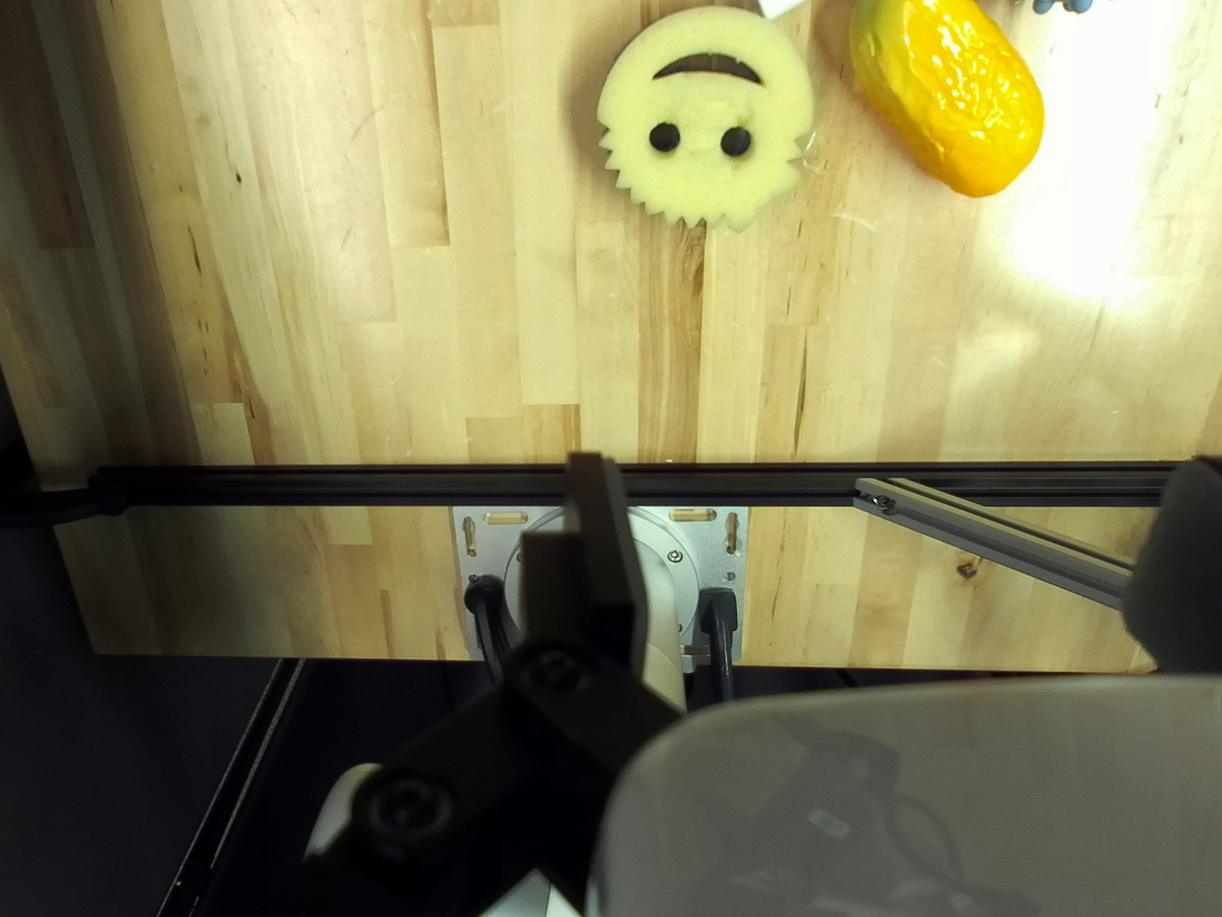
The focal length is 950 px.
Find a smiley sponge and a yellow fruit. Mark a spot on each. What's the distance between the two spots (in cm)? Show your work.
Smiley sponge: at (706, 88), depth ≈ 45.3 cm
Yellow fruit: at (944, 75), depth ≈ 42.8 cm
Offset in the image plane ≈ 10.2 cm
Depth offset = 45.3 - 42.8 = 2.5 cm
Total distance = √(offset in the image plane² + depth offset²) = √(10.2² + 2.5²) = 10.5 cm
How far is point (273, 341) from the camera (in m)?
0.578
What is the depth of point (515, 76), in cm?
49.2
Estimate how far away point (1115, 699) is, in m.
0.078
